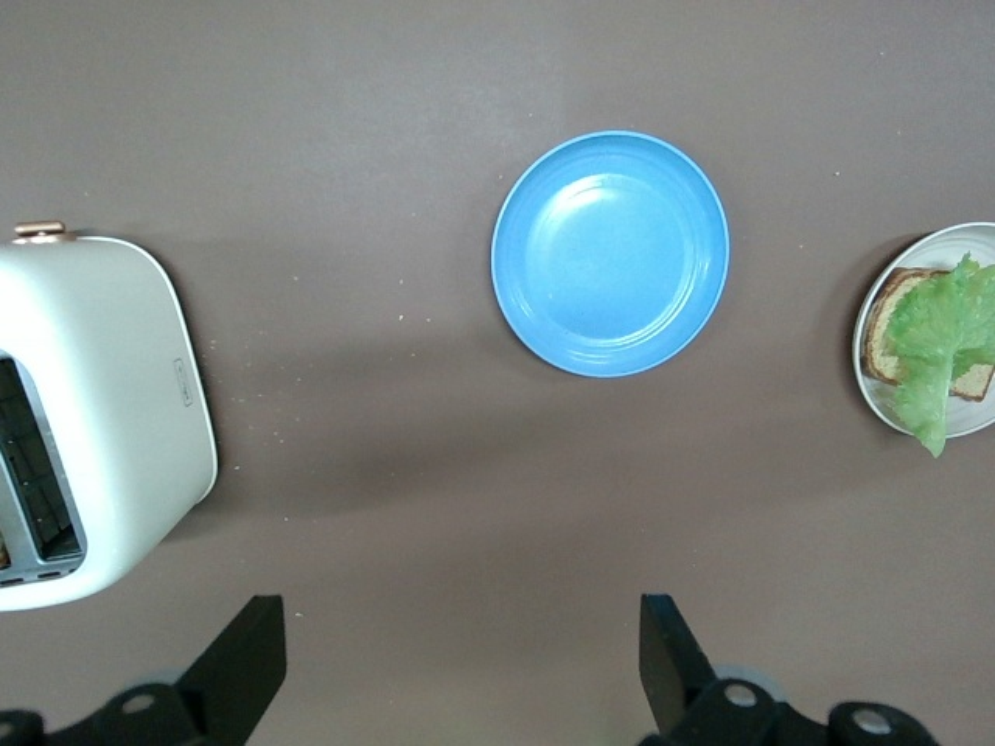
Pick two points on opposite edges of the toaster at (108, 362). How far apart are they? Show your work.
Real size ~ 24.6 cm
Opposite edges: (108, 238), (108, 583)
Size in pixels = 583 - 238 = 345 px
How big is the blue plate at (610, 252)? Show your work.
Real size ~ 19.8 cm
Opposite edges: (610, 132), (610, 376)
Size in pixels = 376 - 132 = 244 px
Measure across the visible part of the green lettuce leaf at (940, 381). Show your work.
Real size ~ 15.3 cm
Opposite edges: (940, 275), (940, 454)
Size in pixels = 454 - 275 = 179 px
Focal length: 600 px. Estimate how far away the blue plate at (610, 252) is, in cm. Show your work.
Distance = focal length * real size / size in pixels = 600 * 19.8 / 244 = 48.7 cm
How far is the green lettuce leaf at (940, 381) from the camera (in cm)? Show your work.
Distance = focal length * real size / size in pixels = 600 * 15.3 / 179 = 51.3 cm
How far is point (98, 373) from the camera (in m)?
0.363
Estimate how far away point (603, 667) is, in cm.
61.8
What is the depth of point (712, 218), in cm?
49.4
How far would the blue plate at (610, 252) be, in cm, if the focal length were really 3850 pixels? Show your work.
Distance = focal length * real size / size in pixels = 3850 * 19.8 / 244 = 312.4 cm
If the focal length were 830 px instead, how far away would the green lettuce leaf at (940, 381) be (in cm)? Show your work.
Distance = focal length * real size / size in pixels = 830 * 15.3 / 179 = 70.9 cm
